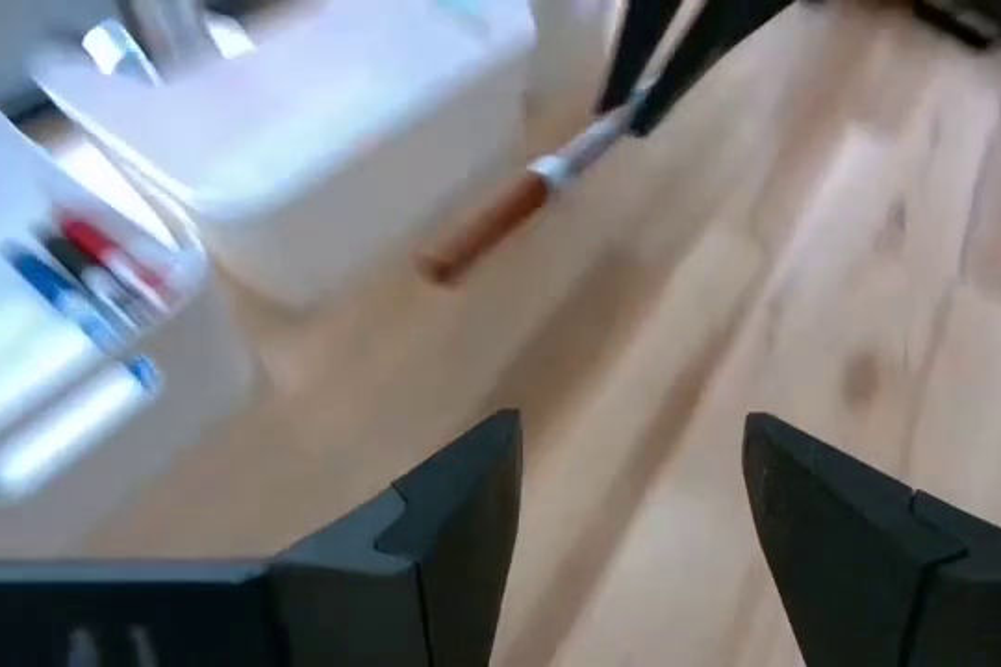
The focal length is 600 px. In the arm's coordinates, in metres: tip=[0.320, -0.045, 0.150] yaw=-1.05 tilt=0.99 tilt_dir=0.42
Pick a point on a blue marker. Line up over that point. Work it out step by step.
Blue marker: pixel (49, 280)
Going straight down, the gripper lands at: (557, 619)
Gap right in the picture ~ -0.250 m
Gap up in the picture ~ 0.139 m
Picture right, in the arm's axes = (cos(yaw), sin(yaw)) = (cos(-1.05), sin(-1.05)) = (0.498, -0.867)
Picture up, in the arm's axes = (-sin(yaw), cos(yaw)) = (0.867, 0.498)
Move = gap right * picture right + gap up * picture up = -0.250 * (0.498, -0.867) + 0.139 * (0.867, 0.498) = (-0.004, 0.286) m
Goal = tip + move = (0.320, -0.045) + (-0.004, 0.286) = (0.316, 0.241) m
Distance to move = sqrt((-0.004)**2 + 0.286**2) = 0.286 m
Lined up to begin with (within 0.02 m)? 0.286 >= 0.02, so no
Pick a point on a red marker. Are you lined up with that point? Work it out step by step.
Red marker: pixel (134, 275)
Going straight down, the gripper lands at: (557, 619)
Gap right in the picture ~ -0.213 m
Gap up in the picture ~ 0.144 m
Picture right, in the arm's axes = (cos(yaw), sin(yaw)) = (cos(-1.05), sin(-1.05)) = (0.498, -0.867)
Picture up, in the arm's axes = (-sin(yaw), cos(yaw)) = (0.867, 0.498)
Move = gap right * picture right + gap up * picture up = -0.213 * (0.498, -0.867) + 0.144 * (0.867, 0.498) = (0.019, 0.256) m
Goal = tip + move = (0.320, -0.045) + (0.019, 0.256) = (0.339, 0.211) m
Distance to move = sqrt(0.019**2 + 0.256**2) = 0.257 m
Lined up (within 0.02 m)? 0.257 >= 0.02, so no
